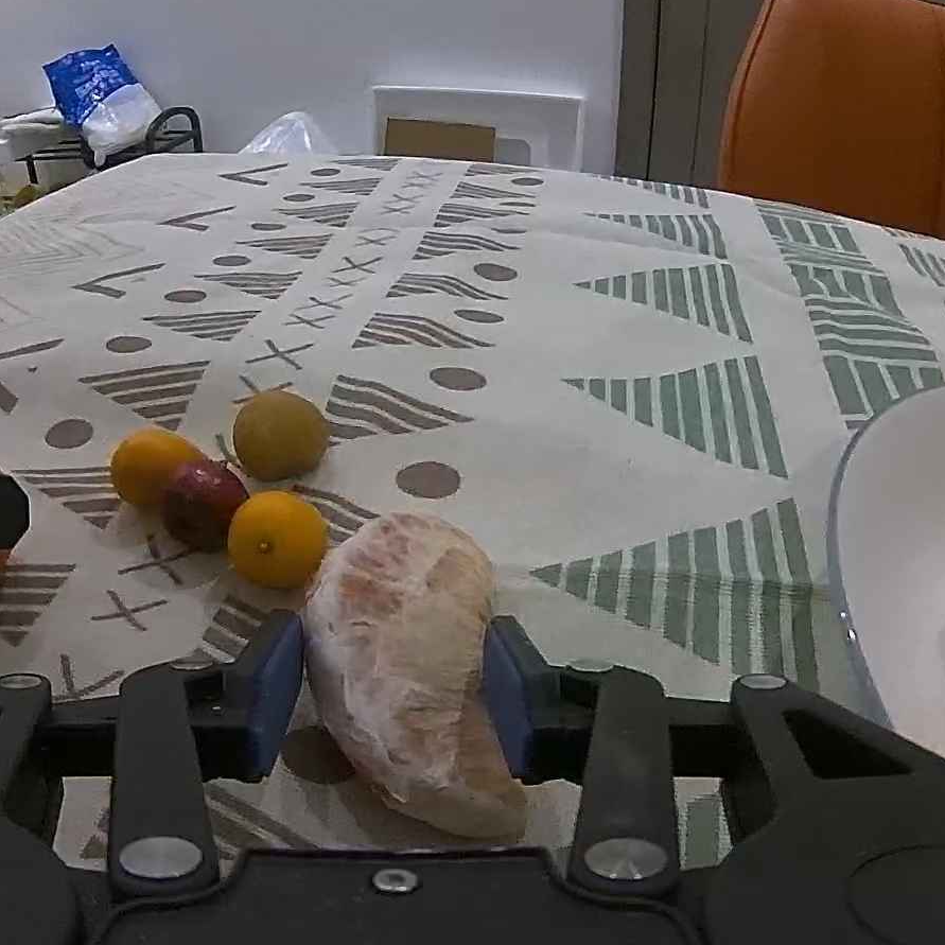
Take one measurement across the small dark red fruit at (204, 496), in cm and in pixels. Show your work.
True span ≈ 2.4 cm
Opposite edges: (181, 542), (221, 463)
Span in pixels = √((221 - 181)² + (542 - 463)²) = 89 px
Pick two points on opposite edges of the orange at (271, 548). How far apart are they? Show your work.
True span ≈ 2.4 cm
Opposite edges: (255, 582), (298, 496)
Span in pixels = √((298 - 255)² + (582 - 496)²) = 96 px
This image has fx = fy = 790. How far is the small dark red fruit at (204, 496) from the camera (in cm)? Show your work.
Distance from the camera = focal length · true span / span in pixels = 790 · 2.4 / 89 = 21.3 cm
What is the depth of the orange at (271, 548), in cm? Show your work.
Distance from the camera = focal length · true span / span in pixels = 790 · 2.4 / 96 = 19.8 cm
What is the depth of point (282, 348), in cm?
28.1
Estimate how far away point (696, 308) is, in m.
0.308
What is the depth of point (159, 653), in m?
0.182
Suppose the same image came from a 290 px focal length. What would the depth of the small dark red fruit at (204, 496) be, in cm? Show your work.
Distance from the camera = focal length · true span / span in pixels = 290 · 2.4 / 89 = 7.8 cm
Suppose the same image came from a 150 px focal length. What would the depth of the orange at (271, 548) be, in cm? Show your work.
Distance from the camera = focal length · true span / span in pixels = 150 · 2.4 / 96 = 3.8 cm
